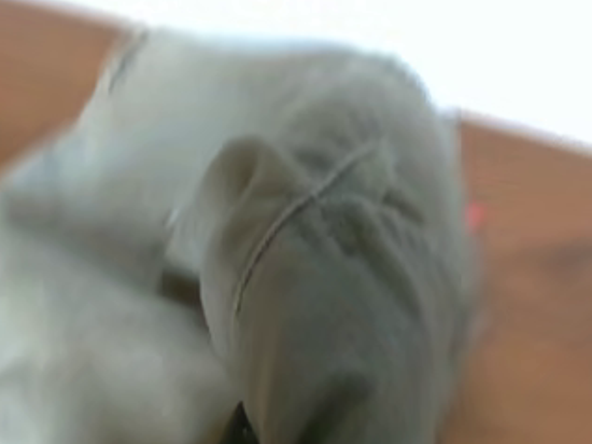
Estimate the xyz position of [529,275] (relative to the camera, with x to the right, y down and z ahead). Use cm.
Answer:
(14.0, 3.2, 36.6)

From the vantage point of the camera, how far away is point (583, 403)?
32.8 centimetres

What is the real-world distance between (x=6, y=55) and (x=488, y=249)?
35.6cm

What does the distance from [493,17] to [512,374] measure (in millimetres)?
202

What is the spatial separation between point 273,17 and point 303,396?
0.35 m

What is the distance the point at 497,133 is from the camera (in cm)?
41.9

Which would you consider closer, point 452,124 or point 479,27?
point 479,27

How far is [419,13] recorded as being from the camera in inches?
14.28

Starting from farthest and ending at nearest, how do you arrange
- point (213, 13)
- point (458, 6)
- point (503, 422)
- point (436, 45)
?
point (213, 13)
point (436, 45)
point (458, 6)
point (503, 422)

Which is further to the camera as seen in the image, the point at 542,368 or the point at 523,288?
the point at 523,288

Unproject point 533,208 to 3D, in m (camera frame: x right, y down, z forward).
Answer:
(0.152, -0.009, 0.391)

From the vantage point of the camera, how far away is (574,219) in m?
0.39

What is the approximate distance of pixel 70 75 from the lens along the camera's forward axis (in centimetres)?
42.1

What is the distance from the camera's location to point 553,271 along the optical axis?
36.8cm

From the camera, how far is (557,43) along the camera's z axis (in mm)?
352

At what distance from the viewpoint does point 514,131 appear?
1.375 ft

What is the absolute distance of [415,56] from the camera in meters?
0.39

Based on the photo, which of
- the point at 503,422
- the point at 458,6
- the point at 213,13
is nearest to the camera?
the point at 503,422

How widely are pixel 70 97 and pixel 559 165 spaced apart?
13.19 inches

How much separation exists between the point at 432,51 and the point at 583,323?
0.616 ft

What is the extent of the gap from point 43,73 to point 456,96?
28.6cm

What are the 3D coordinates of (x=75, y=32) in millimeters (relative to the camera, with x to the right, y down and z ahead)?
(-163, -140, 443)
